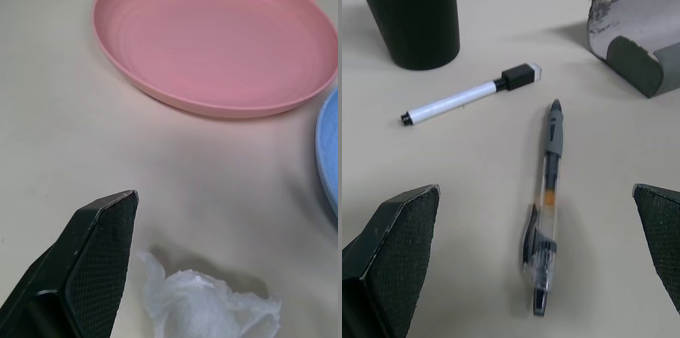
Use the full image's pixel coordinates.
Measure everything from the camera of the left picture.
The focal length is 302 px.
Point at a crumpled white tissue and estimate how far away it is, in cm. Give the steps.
Location: (210, 319)
Edge pixels: (145, 308), (280, 308)
Span in the image = 280 - 145 = 135 px
Physical span ≈ 5.6 cm
Depth = focal length * physical span / span in the image = 302 * 5.6 / 135 = 12.5 cm
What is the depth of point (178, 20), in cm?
26.5
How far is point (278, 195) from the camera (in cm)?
17.8
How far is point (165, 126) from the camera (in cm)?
19.5
